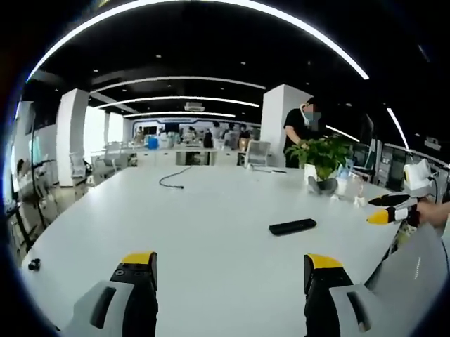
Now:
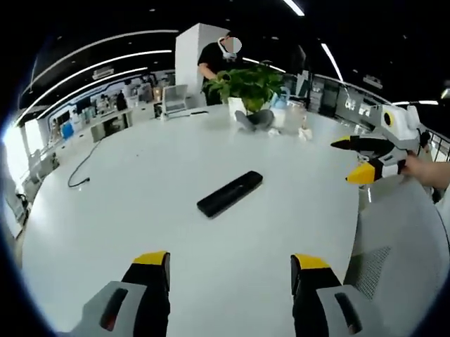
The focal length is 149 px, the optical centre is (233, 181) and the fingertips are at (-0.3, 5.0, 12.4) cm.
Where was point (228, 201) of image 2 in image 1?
[290, 230]
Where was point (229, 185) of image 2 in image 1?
[292, 222]
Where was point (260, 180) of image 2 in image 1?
[314, 225]
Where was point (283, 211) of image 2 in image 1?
[325, 245]
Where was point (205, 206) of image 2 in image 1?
[274, 228]
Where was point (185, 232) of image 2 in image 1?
[256, 239]
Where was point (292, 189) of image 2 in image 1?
[335, 235]
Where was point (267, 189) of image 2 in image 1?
[318, 231]
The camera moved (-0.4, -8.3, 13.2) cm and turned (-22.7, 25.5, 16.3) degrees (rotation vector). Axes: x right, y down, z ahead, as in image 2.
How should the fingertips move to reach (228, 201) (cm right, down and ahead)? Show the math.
Match in image 1: (290, 230)
Lens distortion: too large to triangulate
Depth ≈ 26.8 cm
Right of the camera ≈ -0.8 cm
Down from the camera ≈ 3.8 cm
From the fingertips = (right, down, depth) - fingertips = (-0.8, 3.8, 26.8) - (-0.3, 5.0, 12.4) = (-0.5, -1.2, 14.4) cm
Is that point where the fingertips would close? no
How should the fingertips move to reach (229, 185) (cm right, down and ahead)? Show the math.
Match in image 1: (292, 222)
Lens distortion: too large to triangulate
Depth ≈ 30.0 cm
Right of the camera = (x - centre x) × depth / focal length = (229 - 233) × 30.0 / 149 = -0.8 cm
Down from the camera = (y - centre y) × depth / focal length = (185 - 181) × 30.0 / 149 = 0.8 cm
From the fingertips = (right, down, depth) - fingertips = (-0.8, 0.8, 30.0) - (-0.3, 5.0, 12.4) = (-0.5, -4.2, 17.6) cm
Is that point where the fingertips would close? no
